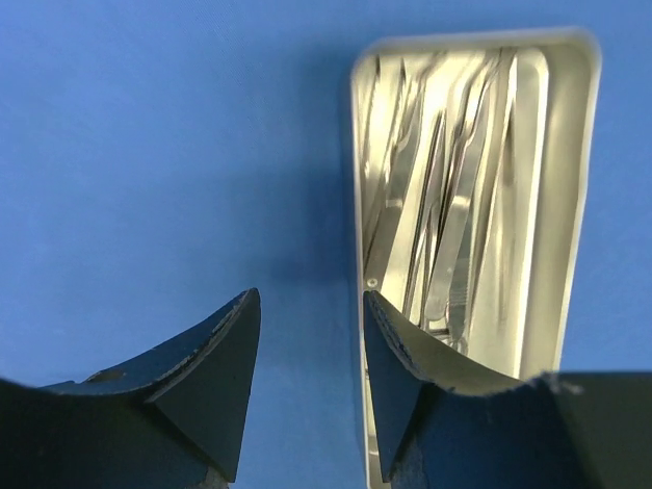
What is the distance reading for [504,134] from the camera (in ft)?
0.568

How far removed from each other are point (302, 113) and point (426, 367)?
0.119m

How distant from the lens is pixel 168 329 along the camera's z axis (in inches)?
7.39

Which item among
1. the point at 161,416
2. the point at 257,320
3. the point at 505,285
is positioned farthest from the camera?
the point at 505,285

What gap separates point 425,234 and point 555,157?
0.066 m

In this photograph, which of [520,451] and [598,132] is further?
[598,132]

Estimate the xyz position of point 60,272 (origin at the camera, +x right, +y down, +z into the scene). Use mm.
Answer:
(-115, 12, 175)

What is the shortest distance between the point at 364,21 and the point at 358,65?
0.016 m

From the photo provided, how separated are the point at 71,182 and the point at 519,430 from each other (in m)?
0.181

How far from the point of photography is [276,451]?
215 mm

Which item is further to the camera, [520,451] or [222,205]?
[222,205]

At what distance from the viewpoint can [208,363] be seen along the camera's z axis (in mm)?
86

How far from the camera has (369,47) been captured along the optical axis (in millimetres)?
159

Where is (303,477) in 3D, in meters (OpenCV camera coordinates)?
(-0.013, 0.128, 0.222)

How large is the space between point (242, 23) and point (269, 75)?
0.020 metres

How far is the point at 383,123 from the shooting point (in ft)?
0.552

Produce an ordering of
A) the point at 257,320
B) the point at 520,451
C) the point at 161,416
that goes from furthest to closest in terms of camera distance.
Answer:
the point at 257,320, the point at 161,416, the point at 520,451

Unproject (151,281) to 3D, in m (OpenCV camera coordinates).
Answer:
(-0.077, 0.016, 0.180)

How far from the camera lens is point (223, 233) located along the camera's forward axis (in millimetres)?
177

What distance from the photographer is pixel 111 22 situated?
5.86 inches

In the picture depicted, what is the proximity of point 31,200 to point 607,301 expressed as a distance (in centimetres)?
26.9

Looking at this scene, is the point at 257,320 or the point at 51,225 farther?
the point at 51,225

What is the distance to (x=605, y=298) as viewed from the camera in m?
0.203
